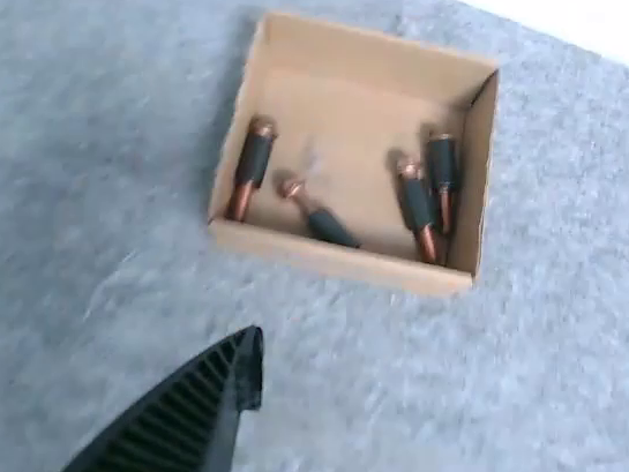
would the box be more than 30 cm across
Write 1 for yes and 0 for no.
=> 0
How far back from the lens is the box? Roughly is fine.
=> ~38 cm
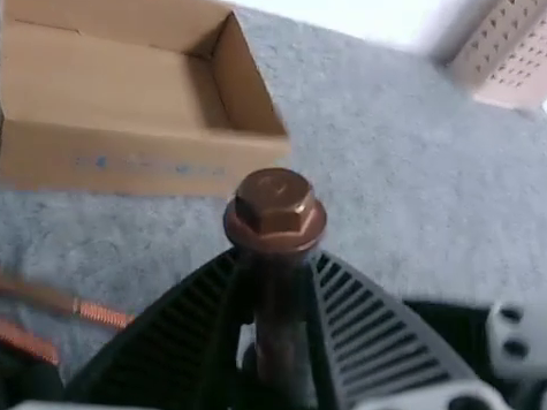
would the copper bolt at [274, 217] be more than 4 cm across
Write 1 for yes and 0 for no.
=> 0
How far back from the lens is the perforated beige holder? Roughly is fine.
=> ~62 cm
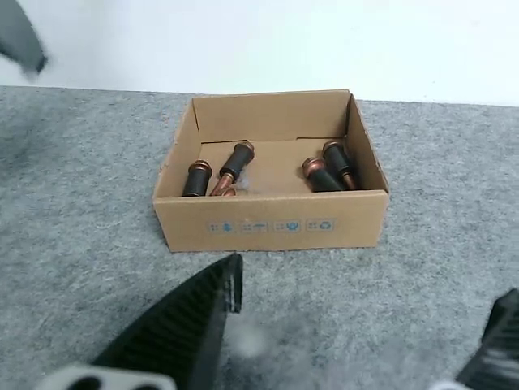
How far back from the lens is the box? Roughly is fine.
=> ~24 cm
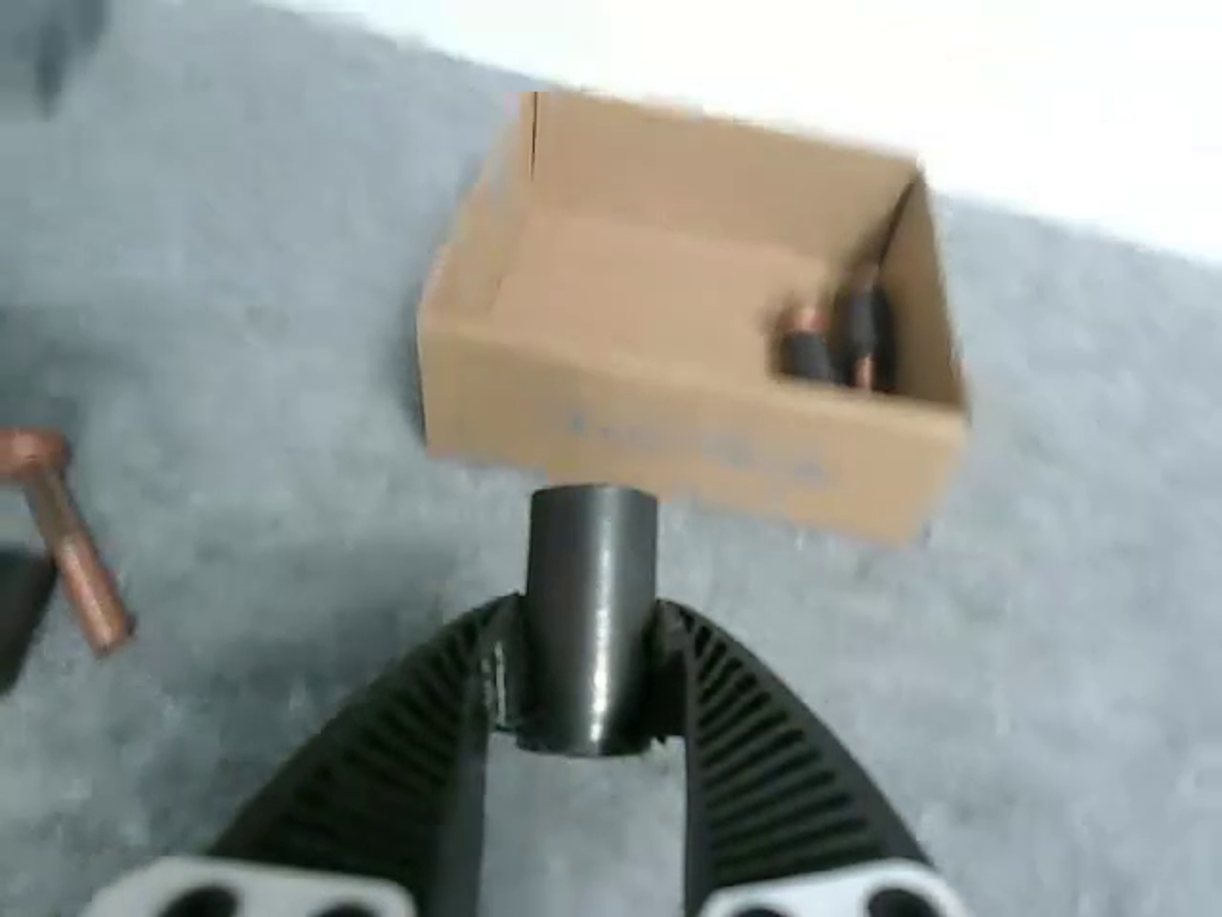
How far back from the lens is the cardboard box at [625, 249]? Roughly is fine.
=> ~35 cm
